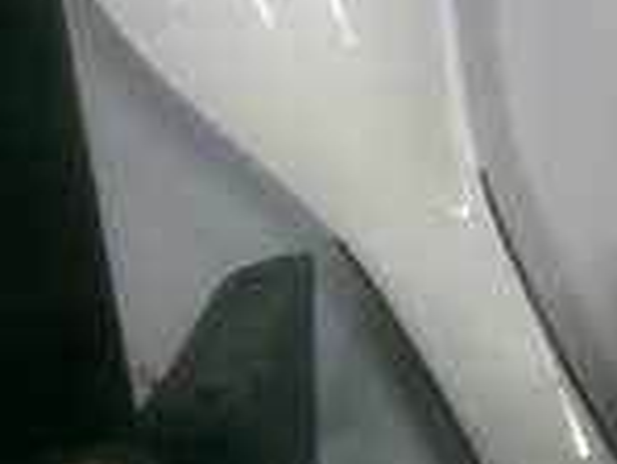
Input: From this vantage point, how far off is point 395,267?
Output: 113 millimeters, roughly.
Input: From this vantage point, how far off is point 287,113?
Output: 119 millimeters, roughly.
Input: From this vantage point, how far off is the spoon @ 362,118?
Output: 117 millimeters, roughly.
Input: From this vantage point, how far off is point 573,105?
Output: 113 millimeters, roughly.
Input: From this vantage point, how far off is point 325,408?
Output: 113 millimeters, roughly.
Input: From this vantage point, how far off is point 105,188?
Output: 123 millimeters, roughly.
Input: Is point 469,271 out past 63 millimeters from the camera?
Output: Yes
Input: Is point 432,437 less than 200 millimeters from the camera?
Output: Yes
